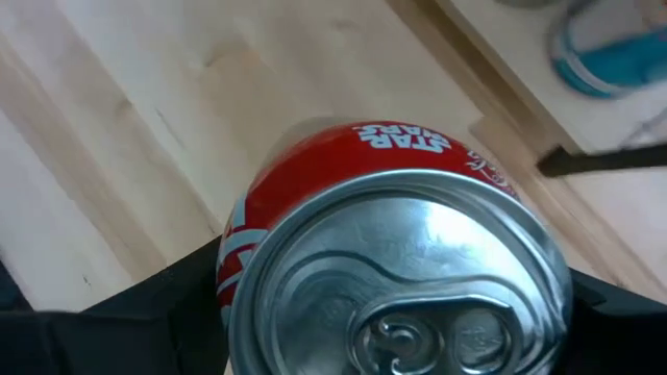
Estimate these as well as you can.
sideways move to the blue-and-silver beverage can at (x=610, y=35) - 10.1 cm right
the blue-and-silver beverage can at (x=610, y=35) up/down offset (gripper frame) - 6.5 cm up
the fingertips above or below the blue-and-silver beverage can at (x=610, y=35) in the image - below
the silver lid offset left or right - 0.1 cm right
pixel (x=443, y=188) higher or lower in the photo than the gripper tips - higher
